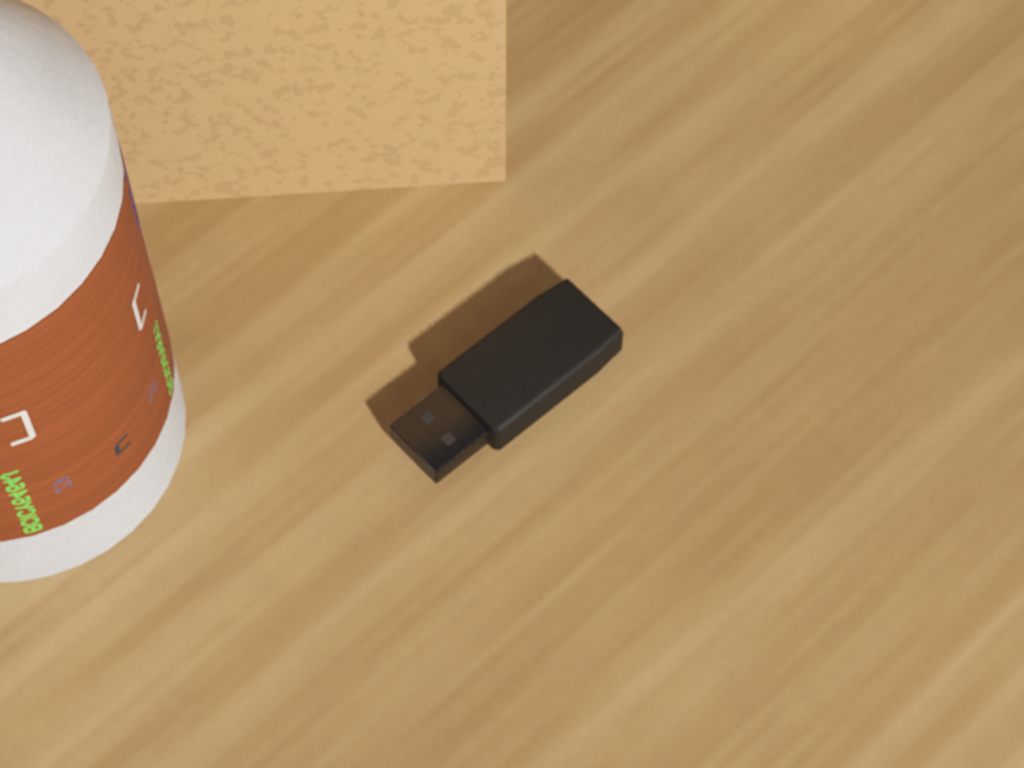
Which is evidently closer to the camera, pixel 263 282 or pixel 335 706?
pixel 335 706

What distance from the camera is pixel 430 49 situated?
1.178 feet

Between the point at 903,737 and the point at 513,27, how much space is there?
0.15 meters

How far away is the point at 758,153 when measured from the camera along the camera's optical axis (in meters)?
0.40

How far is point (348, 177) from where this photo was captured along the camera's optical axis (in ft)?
1.28

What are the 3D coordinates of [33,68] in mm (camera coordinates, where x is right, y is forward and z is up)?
(-63, 288, 42)

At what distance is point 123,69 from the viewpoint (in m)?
0.36

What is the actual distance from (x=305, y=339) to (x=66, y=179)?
0.09m

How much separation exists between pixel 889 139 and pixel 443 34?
92 millimetres

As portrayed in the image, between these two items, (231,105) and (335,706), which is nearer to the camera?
(335,706)

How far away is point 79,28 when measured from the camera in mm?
347

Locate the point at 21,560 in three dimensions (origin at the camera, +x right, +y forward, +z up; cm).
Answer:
(-7.9, 34.8, -2.8)

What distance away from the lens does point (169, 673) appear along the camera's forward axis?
13.63 inches

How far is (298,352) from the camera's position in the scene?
37.6 centimetres

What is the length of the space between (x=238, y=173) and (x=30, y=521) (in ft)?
0.26

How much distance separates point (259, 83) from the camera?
36.3 centimetres

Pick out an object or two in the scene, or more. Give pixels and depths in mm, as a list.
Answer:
- USB stick (509, 380): 364 mm

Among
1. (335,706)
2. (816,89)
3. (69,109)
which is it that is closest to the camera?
(69,109)
